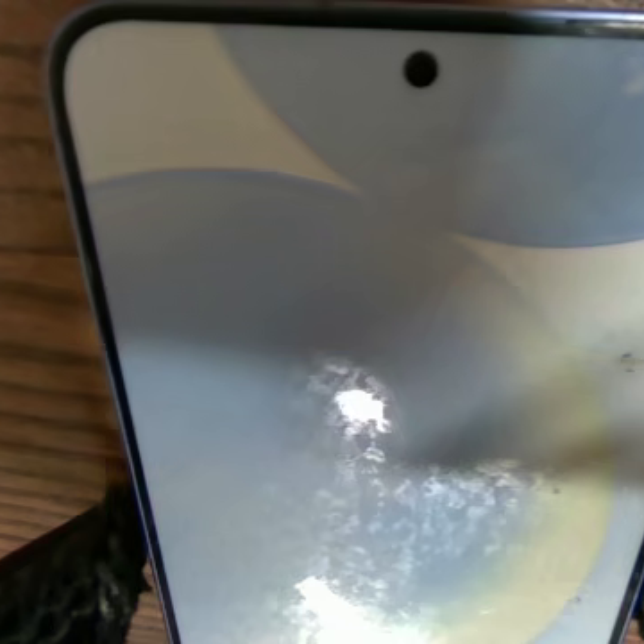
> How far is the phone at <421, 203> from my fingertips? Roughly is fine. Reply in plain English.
The phone at <421, 203> lies roughly 0.06 m from the fingertips.
